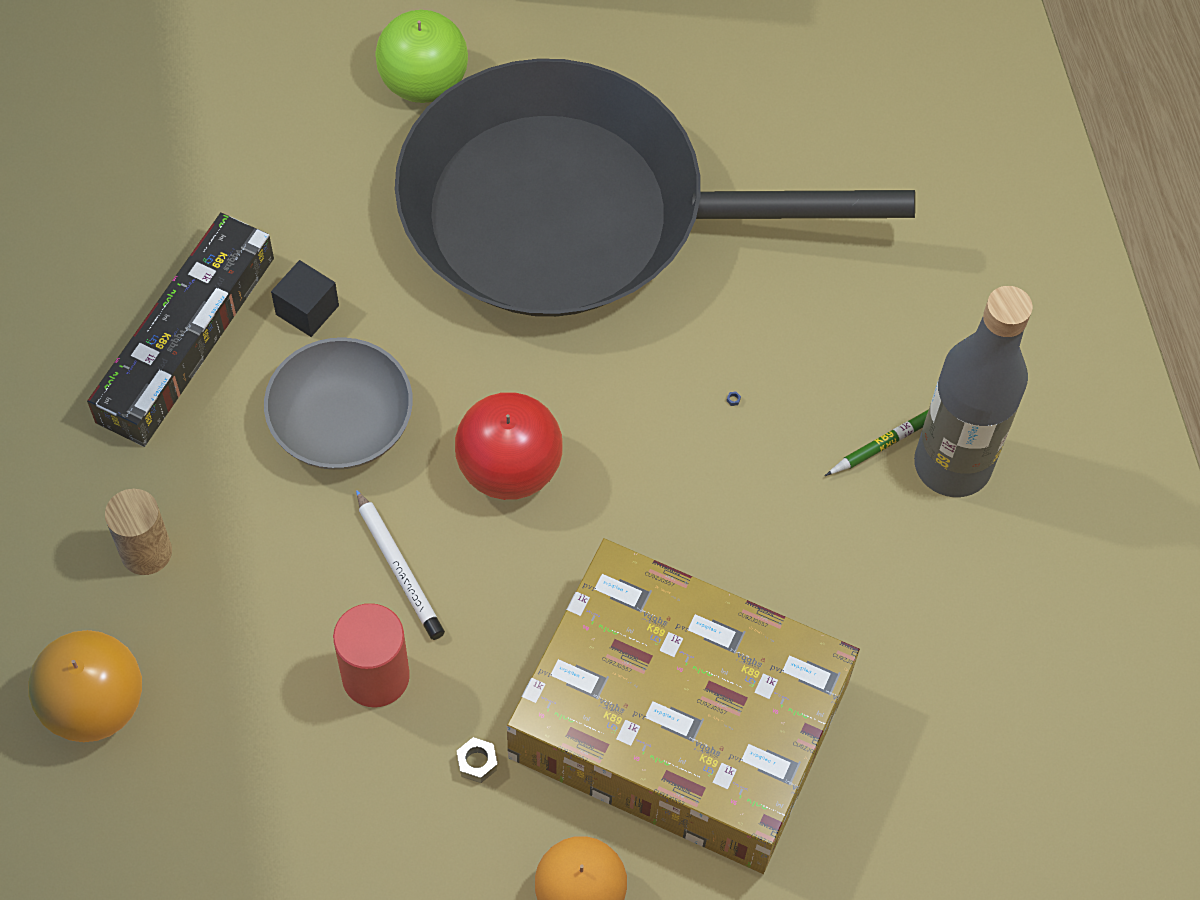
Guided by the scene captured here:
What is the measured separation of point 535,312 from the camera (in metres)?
1.701

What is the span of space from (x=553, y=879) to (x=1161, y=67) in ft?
5.093

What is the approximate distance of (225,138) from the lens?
1.823 meters

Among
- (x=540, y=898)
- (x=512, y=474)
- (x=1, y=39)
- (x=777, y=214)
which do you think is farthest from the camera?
(x=1, y=39)

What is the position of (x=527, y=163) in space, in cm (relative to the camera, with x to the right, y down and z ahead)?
(-5.9, -23.2, 181.3)

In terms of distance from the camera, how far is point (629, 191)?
1.803 meters

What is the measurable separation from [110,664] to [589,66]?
623 millimetres

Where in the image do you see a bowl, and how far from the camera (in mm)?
[338, 403], 1708 mm

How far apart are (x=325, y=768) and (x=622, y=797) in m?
0.212

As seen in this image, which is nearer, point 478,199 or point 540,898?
point 540,898

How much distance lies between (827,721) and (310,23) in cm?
75.7

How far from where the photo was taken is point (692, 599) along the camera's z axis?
1571mm

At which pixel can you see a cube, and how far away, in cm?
[305, 298], 171.4 cm

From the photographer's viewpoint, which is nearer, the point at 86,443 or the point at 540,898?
the point at 540,898

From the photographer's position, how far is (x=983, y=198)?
5.947 feet

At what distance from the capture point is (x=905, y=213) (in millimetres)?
1725

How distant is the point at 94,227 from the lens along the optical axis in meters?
1.781

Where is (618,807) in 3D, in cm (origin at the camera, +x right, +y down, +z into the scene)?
(1.3, 25.0, 156.7)

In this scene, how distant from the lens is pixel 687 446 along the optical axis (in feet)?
5.586
